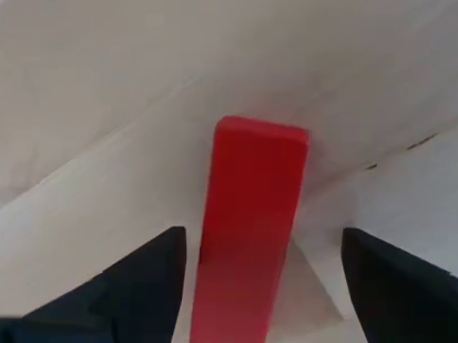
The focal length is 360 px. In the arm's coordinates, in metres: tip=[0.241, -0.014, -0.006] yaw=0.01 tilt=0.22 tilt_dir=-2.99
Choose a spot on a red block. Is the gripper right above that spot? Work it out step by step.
Red block: pixel (261, 148)
Going straight down, the gripper lands at: (268, 237)
Offset right in the picture ≈ -0.002 m
Offset up in the picture ≈ 0.031 m
Picture right, in the arm's axes = (cos(yaw), sin(yaw)) = (cos(0.01), sin(0.01)) = (1.000, 0.010)
Picture up, in the arm's axes = (-sin(yaw), cos(yaw)) = (-0.010, 1.000)
Move = offset right × picture right + offset up × picture up = -0.002 × (1.000, 0.010) + 0.031 × (-0.010, 1.000) = (-0.002, 0.031) m
New position = tip + move = (0.241, -0.014) + (-0.002, 0.031) = (0.239, 0.017) m
Length of the move = √((-0.002)² + 0.031²) = 0.031 m
Lined up (within 0.02 m)? 0.031 ≥ 0.02, so no
